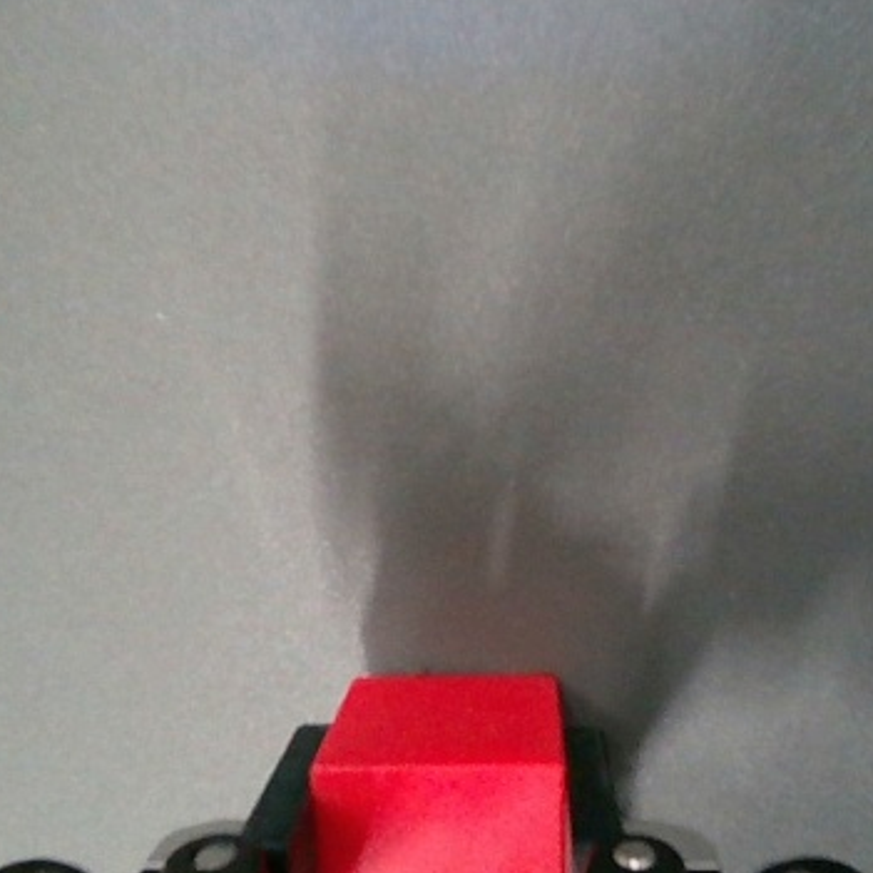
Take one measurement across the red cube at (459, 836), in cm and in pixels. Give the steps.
True size: about 3.4 cm
Edges: (317, 836), (568, 836)
Size in the image = 568 - 317 = 251 px
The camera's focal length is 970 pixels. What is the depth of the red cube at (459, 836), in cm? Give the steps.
Depth = focal length * true size / size in the image = 970 * 3.4 / 251 = 13.1 cm
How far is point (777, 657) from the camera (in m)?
0.149
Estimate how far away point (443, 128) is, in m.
0.134
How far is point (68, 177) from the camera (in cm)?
14.5
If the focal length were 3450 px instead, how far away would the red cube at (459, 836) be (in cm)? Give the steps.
Depth = focal length * true size / size in the image = 3450 * 3.4 / 251 = 46.7 cm
